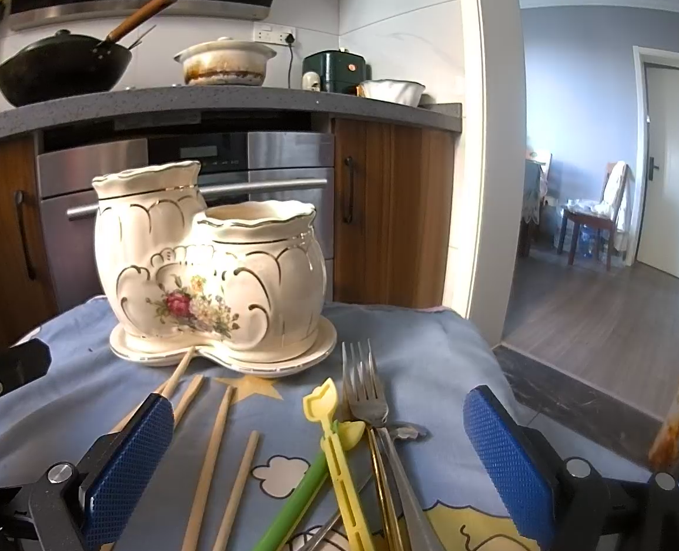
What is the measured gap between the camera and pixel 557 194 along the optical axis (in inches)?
118.46

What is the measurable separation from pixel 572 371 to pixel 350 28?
1563 millimetres

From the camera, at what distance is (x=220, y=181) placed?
0.630 meters

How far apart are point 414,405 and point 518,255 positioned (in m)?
2.670

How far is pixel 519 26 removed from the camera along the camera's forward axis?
90.4 centimetres

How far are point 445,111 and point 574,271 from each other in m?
1.952

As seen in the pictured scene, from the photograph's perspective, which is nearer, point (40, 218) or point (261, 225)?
point (261, 225)

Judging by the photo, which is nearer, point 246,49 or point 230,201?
point 230,201

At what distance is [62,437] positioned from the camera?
16.3 cm

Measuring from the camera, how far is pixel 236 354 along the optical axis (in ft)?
0.769

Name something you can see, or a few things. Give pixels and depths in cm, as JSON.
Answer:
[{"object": "cream ceramic utensil holder", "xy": [208, 270], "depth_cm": 21.2}, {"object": "gold-handled utensil", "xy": [394, 523], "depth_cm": 13.4}, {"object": "green stick", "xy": [273, 534], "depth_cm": 12.7}, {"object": "steel fork", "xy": [367, 387], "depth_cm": 23.5}, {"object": "yellow clip", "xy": [350, 487], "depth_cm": 14.5}]

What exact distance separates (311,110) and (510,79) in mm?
709

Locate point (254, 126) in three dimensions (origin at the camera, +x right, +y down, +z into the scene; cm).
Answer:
(-17.7, -32.1, 71.2)

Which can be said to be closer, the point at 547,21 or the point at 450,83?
the point at 450,83

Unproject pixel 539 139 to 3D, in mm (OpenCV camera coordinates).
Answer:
(1973, -1353, 3001)

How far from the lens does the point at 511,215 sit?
1099 mm

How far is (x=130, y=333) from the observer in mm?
238

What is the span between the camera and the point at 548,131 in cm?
291.1
